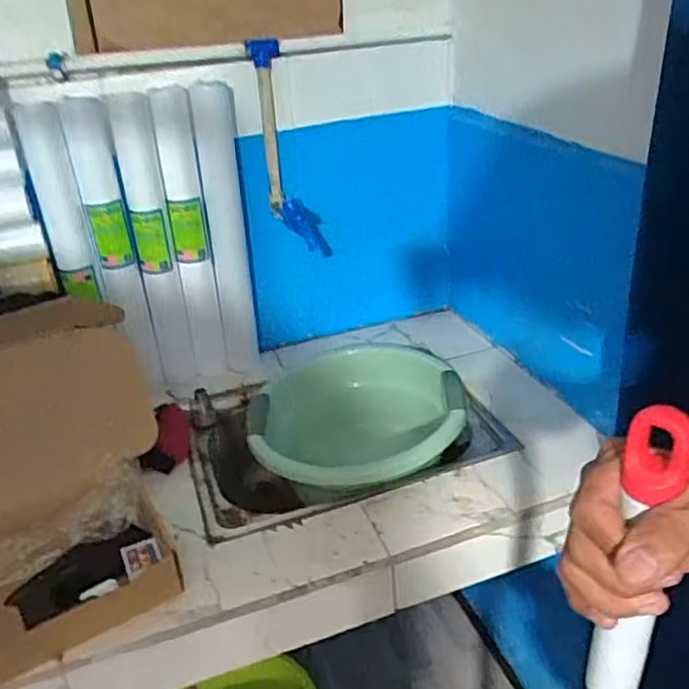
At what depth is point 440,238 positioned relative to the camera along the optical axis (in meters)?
1.323

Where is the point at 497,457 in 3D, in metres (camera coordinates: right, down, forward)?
(0.230, 0.170, 1.020)

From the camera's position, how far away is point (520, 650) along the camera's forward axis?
1507 millimetres

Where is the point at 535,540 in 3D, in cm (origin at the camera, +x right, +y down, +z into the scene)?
(26.4, 27.1, 93.6)

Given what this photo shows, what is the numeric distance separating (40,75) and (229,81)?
0.286 meters

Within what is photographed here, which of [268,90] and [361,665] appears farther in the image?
[361,665]

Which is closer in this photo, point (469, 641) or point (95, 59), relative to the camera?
point (95, 59)

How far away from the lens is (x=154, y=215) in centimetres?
112.4

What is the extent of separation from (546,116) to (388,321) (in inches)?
20.39

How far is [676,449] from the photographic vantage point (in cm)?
32.5

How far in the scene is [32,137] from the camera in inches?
40.08

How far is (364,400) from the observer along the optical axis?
1.236 metres

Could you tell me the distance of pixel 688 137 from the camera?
2.309 feet

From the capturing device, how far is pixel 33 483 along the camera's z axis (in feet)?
3.014

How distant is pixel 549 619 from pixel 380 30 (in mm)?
1197

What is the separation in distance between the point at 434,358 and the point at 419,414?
0.352 ft

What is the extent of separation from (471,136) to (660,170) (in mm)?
500

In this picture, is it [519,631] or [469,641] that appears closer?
[519,631]

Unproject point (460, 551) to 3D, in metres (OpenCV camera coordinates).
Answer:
(0.153, 0.273, 0.898)

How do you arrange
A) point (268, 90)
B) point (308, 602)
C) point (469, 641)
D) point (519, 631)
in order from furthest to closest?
1. point (469, 641)
2. point (519, 631)
3. point (268, 90)
4. point (308, 602)

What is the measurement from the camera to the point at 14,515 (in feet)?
2.988

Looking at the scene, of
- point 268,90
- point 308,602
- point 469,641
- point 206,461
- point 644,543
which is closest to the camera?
point 644,543

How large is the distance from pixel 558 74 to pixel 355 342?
65.0 centimetres
